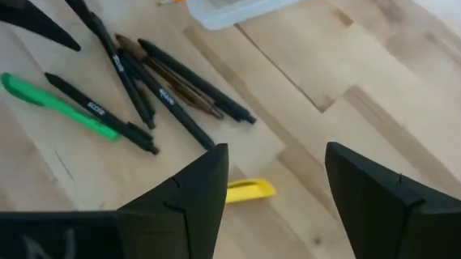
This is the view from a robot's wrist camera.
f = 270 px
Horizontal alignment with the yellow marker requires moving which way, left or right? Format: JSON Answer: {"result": "left"}
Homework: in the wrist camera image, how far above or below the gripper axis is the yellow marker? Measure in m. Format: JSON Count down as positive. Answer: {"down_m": 0.084}
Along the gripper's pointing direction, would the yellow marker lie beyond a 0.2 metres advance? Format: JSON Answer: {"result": false}
